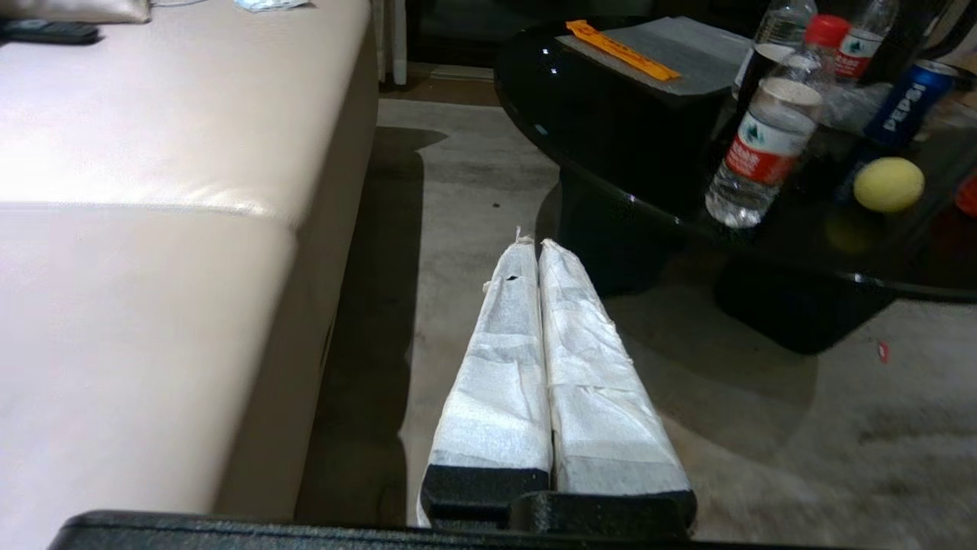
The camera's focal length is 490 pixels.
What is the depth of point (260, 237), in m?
0.482
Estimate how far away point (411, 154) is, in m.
1.410
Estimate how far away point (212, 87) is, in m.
0.671
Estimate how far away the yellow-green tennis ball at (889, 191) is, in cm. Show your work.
Actual size ≈ 6.6 cm
Opposite edges: (889, 157), (889, 212)
Size in pixels = 212 - 157 = 55 px
Depth = focal length · actual size / size in pixels = 490 · 6.6 / 55 = 58.8 cm
